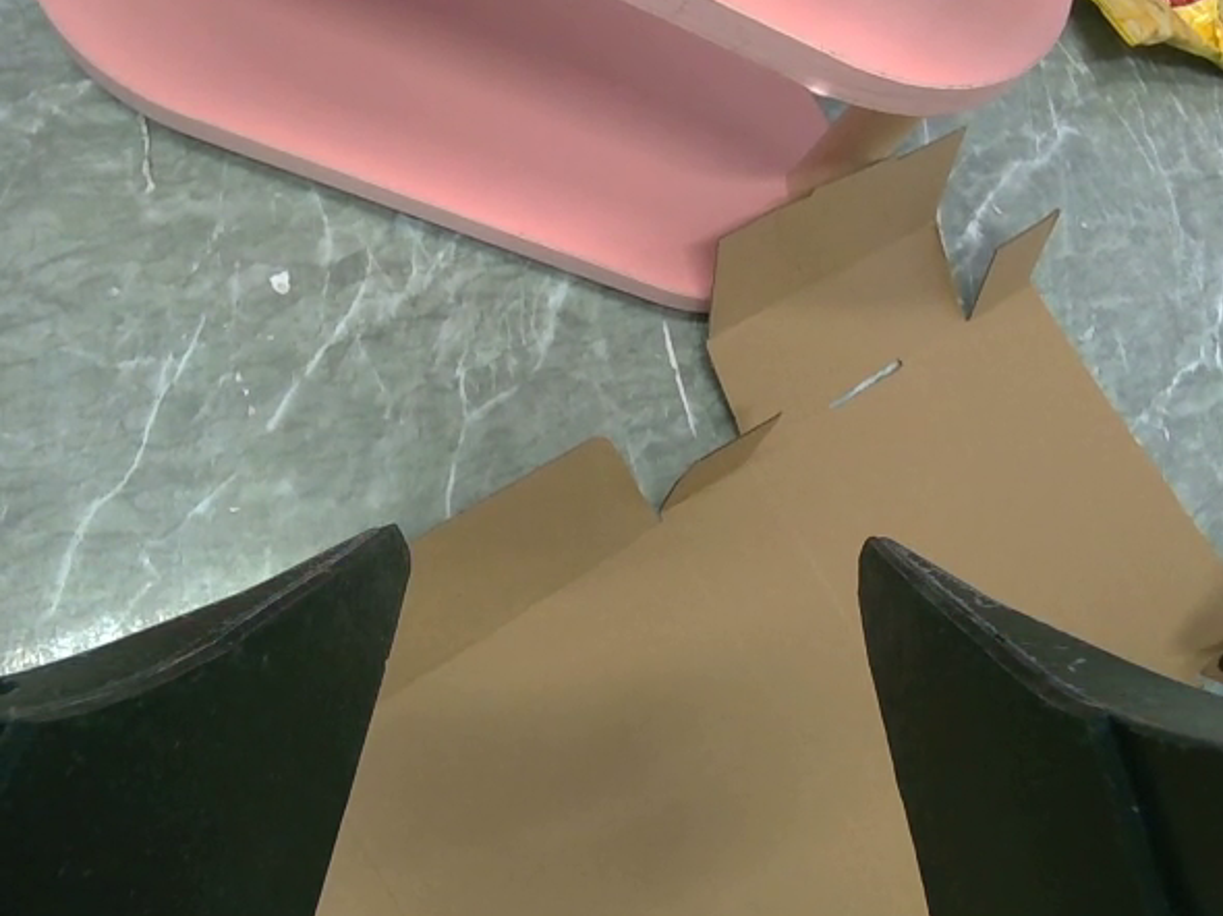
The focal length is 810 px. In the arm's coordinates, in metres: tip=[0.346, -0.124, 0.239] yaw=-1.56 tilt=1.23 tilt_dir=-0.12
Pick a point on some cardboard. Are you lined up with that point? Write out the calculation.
Cardboard: pixel (629, 749)
Spot straight below the gripper: (467, 650)
Error right in the picture: about 0.075 m
Error up in the picture: about -0.040 m
Picture right, in the arm's axes = (cos(yaw), sin(yaw)) = (cos(-1.56), sin(-1.56)) = (0.011, -1.000)
Picture up, in the arm's axes = (-sin(yaw), cos(yaw)) = (1.000, 0.011)
Move = error right * picture right + error up * picture up = 0.075 * (0.011, -1.000) + (-0.040) * (1.000, 0.011) = (-0.039, -0.075) m
Target = tip + move = (0.346, -0.124) + (-0.039, -0.075) = (0.307, -0.199) m
Length of the move = sqrt((-0.039)^2 + (-0.075)^2) = 0.085 m
Lined up (within 0.02 m)? 0.085 >= 0.02, so no
